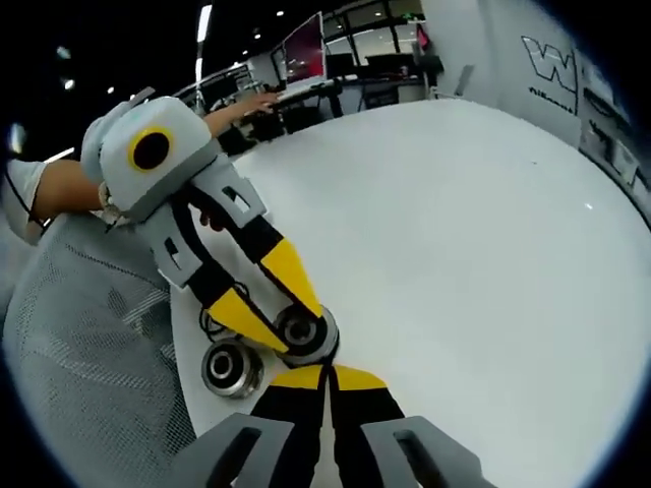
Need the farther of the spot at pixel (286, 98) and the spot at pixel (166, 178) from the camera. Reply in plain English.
From the camera's viewpoint, the farther of the spot at pixel (286, 98) and the spot at pixel (166, 178) is the spot at pixel (286, 98).
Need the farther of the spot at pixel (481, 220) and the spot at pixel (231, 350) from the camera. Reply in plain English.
From the camera's viewpoint, the farther of the spot at pixel (481, 220) and the spot at pixel (231, 350) is the spot at pixel (481, 220).
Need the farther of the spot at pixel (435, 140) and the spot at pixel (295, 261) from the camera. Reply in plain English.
From the camera's viewpoint, the farther of the spot at pixel (435, 140) and the spot at pixel (295, 261) is the spot at pixel (435, 140).
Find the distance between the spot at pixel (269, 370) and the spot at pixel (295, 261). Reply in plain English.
Between the spot at pixel (269, 370) and the spot at pixel (295, 261), the distance is 7.6 centimeters.
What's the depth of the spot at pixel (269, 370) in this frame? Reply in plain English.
In this image, the depth of the spot at pixel (269, 370) is roughly 12.6 centimeters.
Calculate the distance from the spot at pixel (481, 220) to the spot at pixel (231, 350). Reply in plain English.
The distance of the spot at pixel (481, 220) from the spot at pixel (231, 350) is about 24.1 centimeters.
